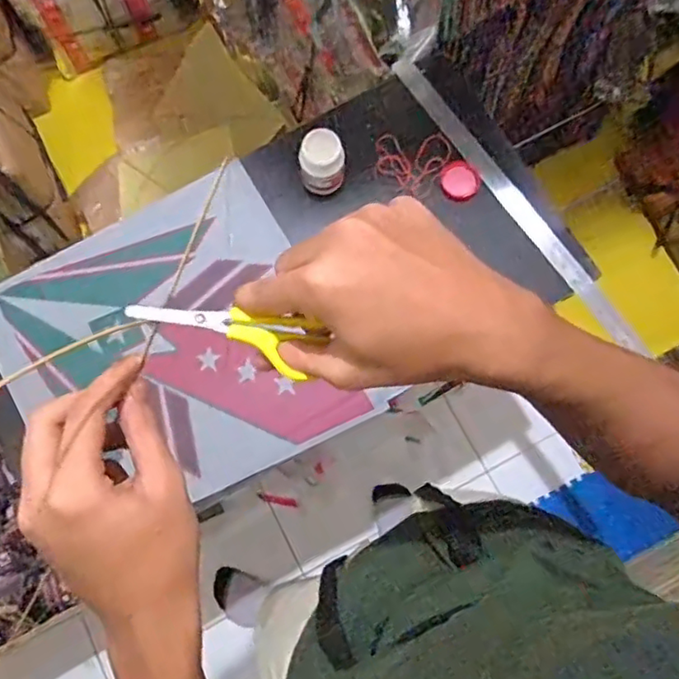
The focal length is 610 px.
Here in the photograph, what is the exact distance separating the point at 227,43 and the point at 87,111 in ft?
1.869

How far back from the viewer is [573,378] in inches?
12.54

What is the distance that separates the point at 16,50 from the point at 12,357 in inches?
46.48

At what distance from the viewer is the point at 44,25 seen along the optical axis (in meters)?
1.533

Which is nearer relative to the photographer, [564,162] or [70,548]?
[70,548]

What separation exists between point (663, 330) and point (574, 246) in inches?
45.60

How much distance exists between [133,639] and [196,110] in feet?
4.952

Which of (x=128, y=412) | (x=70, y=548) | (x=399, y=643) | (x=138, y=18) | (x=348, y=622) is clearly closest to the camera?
(x=70, y=548)

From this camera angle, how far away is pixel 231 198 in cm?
86.0

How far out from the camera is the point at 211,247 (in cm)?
84.2

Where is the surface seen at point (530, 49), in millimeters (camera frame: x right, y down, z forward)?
(347, -527, 1112)

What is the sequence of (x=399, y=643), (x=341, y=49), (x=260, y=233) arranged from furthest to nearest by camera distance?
(x=341, y=49) → (x=260, y=233) → (x=399, y=643)

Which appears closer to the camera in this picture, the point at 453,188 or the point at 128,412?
the point at 128,412

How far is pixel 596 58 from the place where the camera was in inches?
48.64

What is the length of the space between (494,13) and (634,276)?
3.493 feet

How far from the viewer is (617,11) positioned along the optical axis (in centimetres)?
112.1

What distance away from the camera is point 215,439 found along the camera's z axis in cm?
79.4

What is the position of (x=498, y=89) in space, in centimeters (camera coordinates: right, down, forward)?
(30.2, -47.6, 116.4)

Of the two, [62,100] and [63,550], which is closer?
[63,550]

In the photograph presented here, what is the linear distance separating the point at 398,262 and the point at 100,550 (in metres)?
0.199

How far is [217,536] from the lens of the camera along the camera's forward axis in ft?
5.543

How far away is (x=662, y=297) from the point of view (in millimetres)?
1703

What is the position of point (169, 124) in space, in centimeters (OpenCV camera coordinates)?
(-45.7, -57.6, 164.1)
